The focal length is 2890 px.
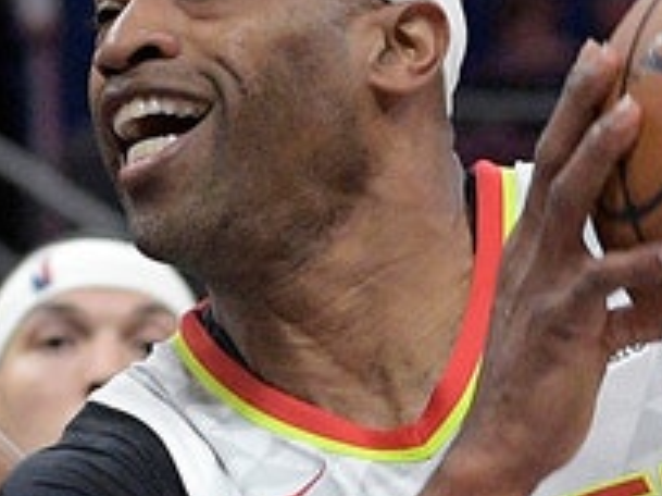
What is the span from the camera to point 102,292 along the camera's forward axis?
5.28 m

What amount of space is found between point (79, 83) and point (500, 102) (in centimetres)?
162

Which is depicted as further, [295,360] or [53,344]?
[53,344]

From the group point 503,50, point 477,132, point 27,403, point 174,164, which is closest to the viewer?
point 174,164

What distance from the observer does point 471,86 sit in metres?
9.49

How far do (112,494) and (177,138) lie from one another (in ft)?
1.35

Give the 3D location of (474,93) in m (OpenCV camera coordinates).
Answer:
(0.46, -0.50, 9.36)

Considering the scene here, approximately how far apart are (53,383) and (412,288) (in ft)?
6.23

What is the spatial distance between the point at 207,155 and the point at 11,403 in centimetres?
203

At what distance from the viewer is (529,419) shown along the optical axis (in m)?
2.62

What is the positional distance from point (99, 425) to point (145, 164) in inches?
12.1

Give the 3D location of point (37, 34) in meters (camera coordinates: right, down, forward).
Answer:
(-0.93, -0.68, 9.23)

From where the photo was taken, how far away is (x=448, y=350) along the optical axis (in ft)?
10.9

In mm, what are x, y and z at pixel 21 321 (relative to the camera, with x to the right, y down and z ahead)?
(-571, 135, 5322)

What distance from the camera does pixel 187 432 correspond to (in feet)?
10.7

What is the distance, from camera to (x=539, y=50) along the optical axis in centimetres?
1043

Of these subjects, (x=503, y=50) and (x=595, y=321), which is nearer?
(x=595, y=321)

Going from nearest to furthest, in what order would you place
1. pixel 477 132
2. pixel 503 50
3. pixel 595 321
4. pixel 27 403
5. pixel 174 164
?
pixel 595 321 < pixel 174 164 < pixel 27 403 < pixel 477 132 < pixel 503 50

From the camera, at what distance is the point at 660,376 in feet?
10.5

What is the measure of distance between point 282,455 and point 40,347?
6.87 feet

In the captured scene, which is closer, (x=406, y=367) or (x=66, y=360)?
(x=406, y=367)

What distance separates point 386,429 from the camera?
129 inches

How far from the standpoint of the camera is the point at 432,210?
11.2ft
